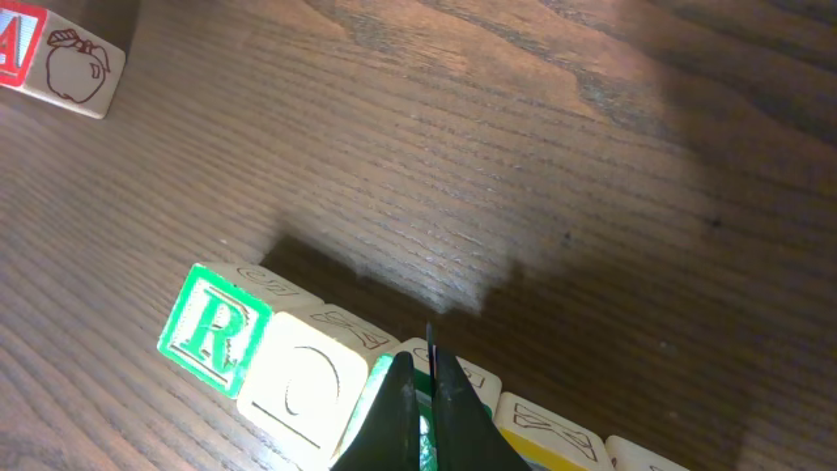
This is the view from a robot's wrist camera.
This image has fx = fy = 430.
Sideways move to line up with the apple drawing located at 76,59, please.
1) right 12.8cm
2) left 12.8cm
2
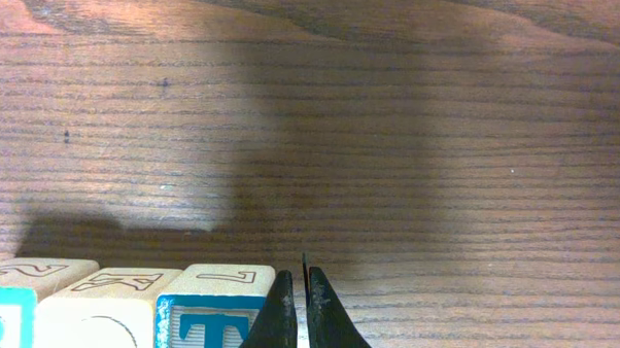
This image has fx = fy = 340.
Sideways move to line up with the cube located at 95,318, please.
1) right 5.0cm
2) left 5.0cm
2
